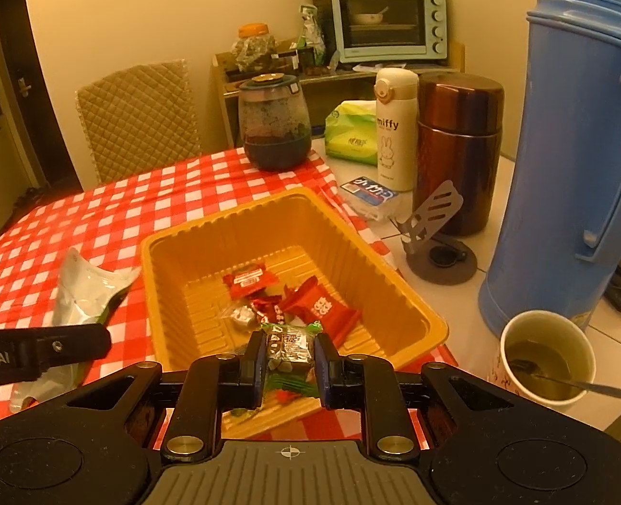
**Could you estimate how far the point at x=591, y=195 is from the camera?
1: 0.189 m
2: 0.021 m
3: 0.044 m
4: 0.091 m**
1

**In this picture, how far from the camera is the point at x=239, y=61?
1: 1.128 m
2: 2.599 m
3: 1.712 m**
1

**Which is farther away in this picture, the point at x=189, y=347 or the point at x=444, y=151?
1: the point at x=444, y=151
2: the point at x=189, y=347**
1

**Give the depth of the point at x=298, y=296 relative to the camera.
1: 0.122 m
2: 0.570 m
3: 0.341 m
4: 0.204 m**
3

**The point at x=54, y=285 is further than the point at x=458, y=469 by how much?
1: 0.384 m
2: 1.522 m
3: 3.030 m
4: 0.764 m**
1

